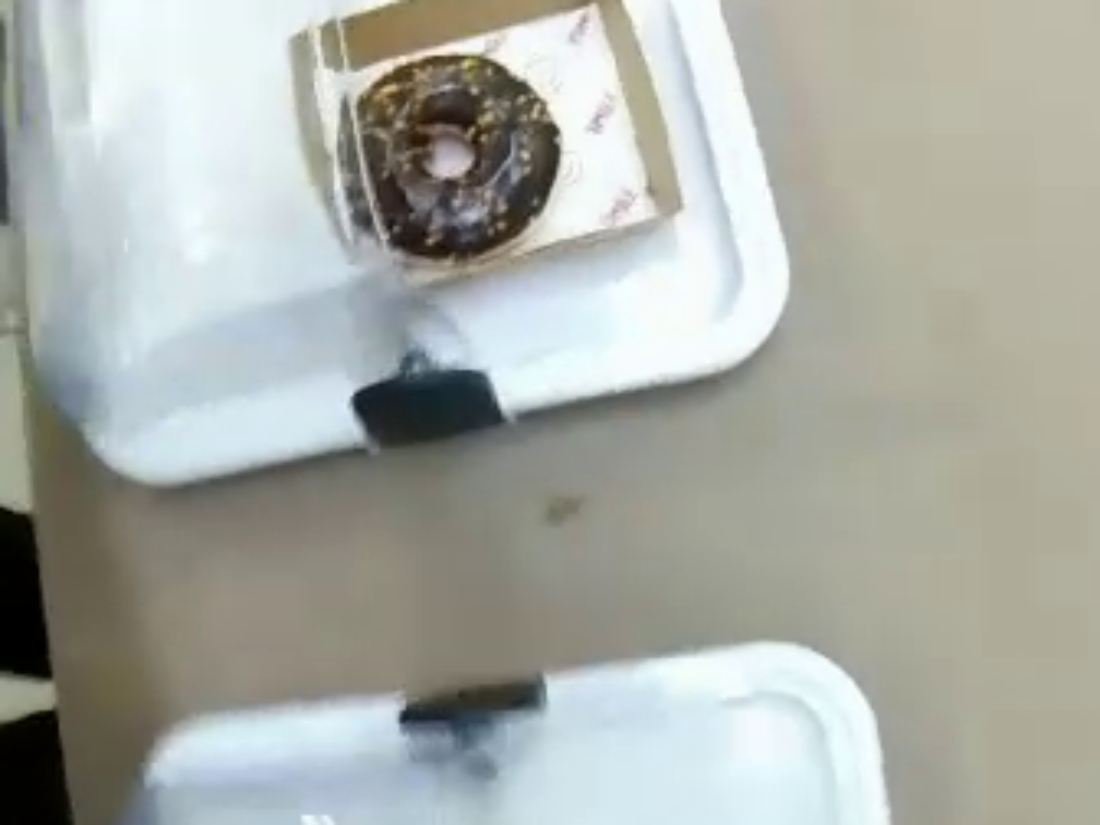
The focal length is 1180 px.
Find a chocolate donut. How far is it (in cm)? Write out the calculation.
Pixel: (420, 103)
Edges: (345, 158), (561, 158)
Apparent size = 561 − 345 = 216 px
Physical size ≈ 9.0 cm
Depth = focal length × physical size / apparent size = 1180 × 9.0 / 216 = 49.2 cm
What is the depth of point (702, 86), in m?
0.470
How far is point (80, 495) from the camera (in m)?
0.512
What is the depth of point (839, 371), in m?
0.481
